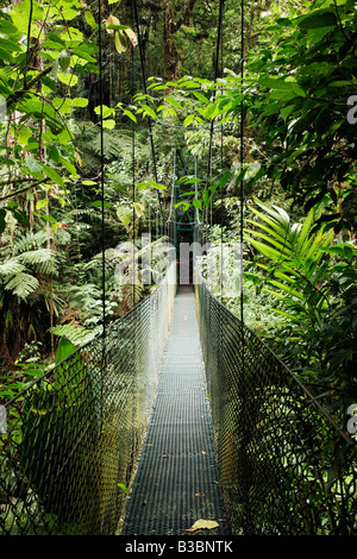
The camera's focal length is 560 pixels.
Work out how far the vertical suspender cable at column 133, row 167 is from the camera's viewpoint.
14.2 feet
